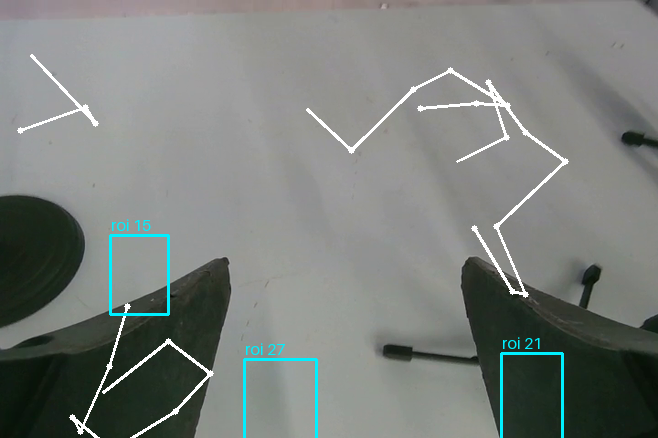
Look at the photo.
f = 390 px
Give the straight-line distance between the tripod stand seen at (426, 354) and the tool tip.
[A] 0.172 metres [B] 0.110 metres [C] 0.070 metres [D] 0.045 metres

A

